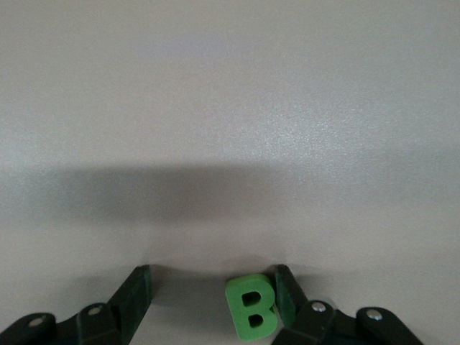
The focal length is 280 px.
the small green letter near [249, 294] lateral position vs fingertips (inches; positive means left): -0.8
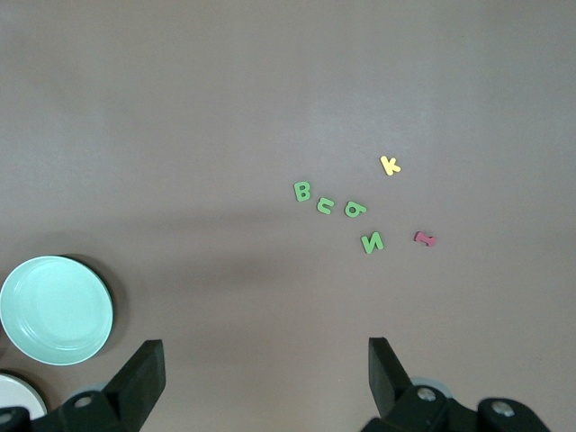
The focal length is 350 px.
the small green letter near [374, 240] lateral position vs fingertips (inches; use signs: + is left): -6.2
